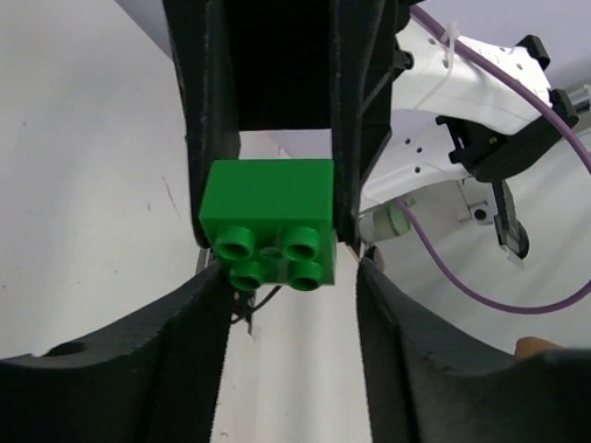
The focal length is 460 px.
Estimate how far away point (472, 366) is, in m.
0.065
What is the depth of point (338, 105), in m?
0.122
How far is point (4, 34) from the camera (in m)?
0.455
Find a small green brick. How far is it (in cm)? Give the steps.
Position in the image: (268, 208)
Endpoints: (202, 225), (332, 225)
Apparent size = 332 - 202 = 130 px
Real size ≈ 3.1 cm
Distance from the camera = focal length × real size / apparent size = 460 × 3.1 / 130 = 11.0 cm
